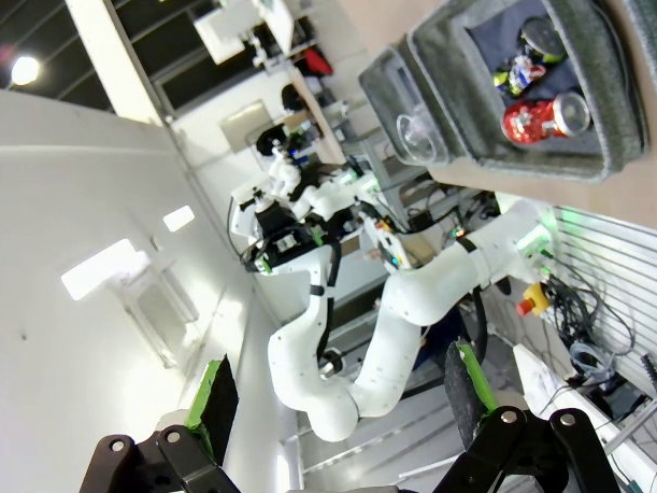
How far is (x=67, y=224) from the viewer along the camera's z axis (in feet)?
7.584

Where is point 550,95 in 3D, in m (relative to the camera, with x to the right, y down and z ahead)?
(0.259, -0.179, 0.387)

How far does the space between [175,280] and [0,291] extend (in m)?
1.975

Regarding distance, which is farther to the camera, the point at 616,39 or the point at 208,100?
the point at 208,100

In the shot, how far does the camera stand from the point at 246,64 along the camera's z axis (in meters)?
5.383

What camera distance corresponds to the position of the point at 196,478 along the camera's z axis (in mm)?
81

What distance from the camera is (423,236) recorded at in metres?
2.700

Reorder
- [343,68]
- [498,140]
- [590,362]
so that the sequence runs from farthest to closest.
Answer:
[343,68] → [590,362] → [498,140]

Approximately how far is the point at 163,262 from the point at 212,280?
0.948 metres

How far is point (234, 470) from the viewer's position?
247.7 centimetres

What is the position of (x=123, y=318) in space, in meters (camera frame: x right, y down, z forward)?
(-1.403, 0.481, 2.404)

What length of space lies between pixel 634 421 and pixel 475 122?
67.9cm

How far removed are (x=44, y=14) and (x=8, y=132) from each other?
449.2 centimetres

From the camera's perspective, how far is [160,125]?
17.791 feet

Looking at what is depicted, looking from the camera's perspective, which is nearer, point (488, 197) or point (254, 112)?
point (488, 197)

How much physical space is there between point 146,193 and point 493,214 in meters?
3.371

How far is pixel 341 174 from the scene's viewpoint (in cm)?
241.7

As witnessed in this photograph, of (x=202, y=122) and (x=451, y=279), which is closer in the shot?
(x=451, y=279)

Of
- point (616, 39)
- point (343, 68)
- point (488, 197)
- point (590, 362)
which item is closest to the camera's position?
point (616, 39)

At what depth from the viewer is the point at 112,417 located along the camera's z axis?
5.874 ft

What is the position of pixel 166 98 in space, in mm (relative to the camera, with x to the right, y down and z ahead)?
(-2502, -2300, 5440)

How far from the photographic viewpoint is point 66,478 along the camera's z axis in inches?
49.49

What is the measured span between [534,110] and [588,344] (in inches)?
25.86
